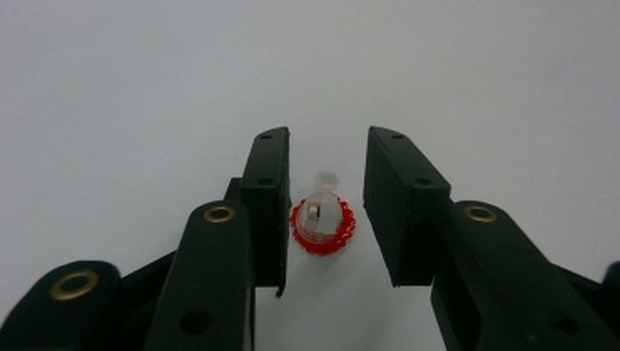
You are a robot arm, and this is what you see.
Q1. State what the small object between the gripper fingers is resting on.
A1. a plain pale surface

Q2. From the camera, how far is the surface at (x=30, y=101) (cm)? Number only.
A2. 16.0

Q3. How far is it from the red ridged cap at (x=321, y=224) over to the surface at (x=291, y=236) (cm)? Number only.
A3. 1.5

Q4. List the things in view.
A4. black gripper jaws, small red and clear object, pale surface

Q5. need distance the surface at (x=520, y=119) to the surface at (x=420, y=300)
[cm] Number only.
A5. 9.6

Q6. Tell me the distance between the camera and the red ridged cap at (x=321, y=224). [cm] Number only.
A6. 12.8

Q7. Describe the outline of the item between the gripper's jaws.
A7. It is round with a ridged edge, and a small piece sticks out from one side.

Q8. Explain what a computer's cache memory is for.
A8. It keeps frequently used data close to the processor so it can be reached quickly.

